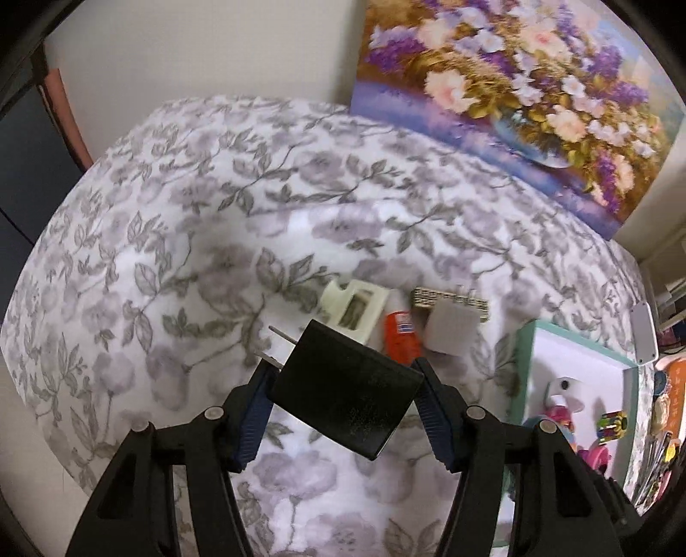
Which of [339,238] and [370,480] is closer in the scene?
[370,480]

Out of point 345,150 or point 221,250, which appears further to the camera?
point 345,150

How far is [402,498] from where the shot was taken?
0.555 feet

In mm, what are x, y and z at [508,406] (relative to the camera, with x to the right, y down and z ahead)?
(164, 110, 206)

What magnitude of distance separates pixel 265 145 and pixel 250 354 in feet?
0.97

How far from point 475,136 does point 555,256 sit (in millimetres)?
229

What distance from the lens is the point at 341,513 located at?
0.16 m

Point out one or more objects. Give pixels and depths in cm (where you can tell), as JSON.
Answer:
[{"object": "floral bedspread", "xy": [180, 274], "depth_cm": 23.4}, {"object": "gold patterned block", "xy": [446, 297]}, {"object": "orange glue bottle", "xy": [401, 340], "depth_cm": 20.8}, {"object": "white plug", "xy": [450, 332], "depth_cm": 20.2}, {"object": "cream hair clip", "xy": [355, 309], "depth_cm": 21.0}, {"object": "black charger", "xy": [345, 396], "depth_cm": 9.5}]

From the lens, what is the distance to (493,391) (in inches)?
8.35

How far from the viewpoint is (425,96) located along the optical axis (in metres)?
0.31

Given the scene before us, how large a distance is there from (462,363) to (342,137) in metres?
0.34

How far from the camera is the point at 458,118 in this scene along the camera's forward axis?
323 mm

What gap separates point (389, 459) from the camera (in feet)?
0.61

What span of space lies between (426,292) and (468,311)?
4.6 cm

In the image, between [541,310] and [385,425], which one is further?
[541,310]

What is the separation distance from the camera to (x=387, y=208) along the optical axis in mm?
276

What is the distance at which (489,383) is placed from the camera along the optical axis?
0.21 meters

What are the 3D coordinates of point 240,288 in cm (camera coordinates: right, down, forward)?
(-9.5, -0.5, 23.5)
